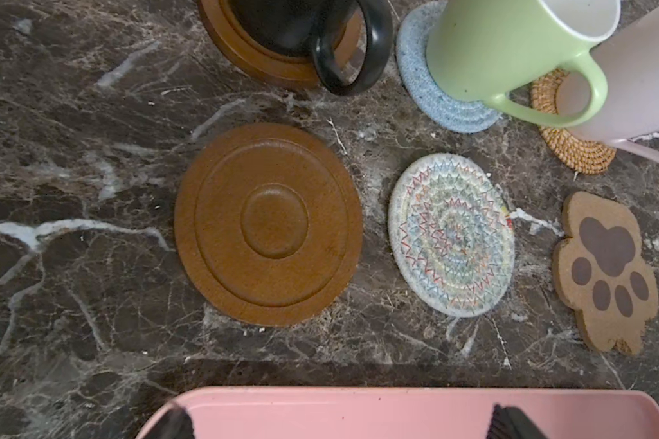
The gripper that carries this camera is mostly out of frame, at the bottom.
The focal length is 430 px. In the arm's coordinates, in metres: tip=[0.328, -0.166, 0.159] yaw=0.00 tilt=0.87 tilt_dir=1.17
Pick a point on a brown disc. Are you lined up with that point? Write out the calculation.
Brown disc: at (267, 202)
Spot straight below the gripper: (224, 382)
Gap right in the image ≈ 0.018 m
Gap up in the image ≈ 0.089 m
Image right, in the arm's axes = (cos(yaw), sin(yaw)) = (cos(0.00), sin(0.00)) = (1.000, 0.000)
Image up, in the arm's axes = (-sin(yaw), cos(yaw)) = (0.000, 1.000)
Move = gap right × image right + gap up × image up = 0.018 × (1.000, 0.000) + 0.089 × (0.000, 1.000) = (0.018, 0.089) m
New position = tip + move = (0.328, -0.166) + (0.018, 0.089) = (0.346, -0.077) m
Length of the move = √(0.018² + 0.089²) = 0.091 m
Lined up (within 0.02 m)? 0.091 ≥ 0.02, so no
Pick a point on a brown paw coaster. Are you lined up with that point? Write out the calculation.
Brown paw coaster: at (601, 272)
Spot straight below the gripper: (224, 382)
Gap right in the image ≈ 0.297 m
Gap up in the image ≈ 0.067 m
Image right, in the arm's axes = (cos(yaw), sin(yaw)) = (cos(0.00), sin(0.00)) = (1.000, 0.000)
Image up, in the arm's axes = (-sin(yaw), cos(yaw)) = (0.000, 1.000)
Move = gap right × image right + gap up × image up = 0.297 × (1.000, 0.000) + 0.067 × (0.000, 1.000) = (0.297, 0.067) m
New position = tip + move = (0.328, -0.166) + (0.297, 0.067) = (0.625, -0.099) m
Length of the move = √(0.297² + 0.067²) = 0.304 m
Lined up (within 0.02 m)? 0.304 ≥ 0.02, so no
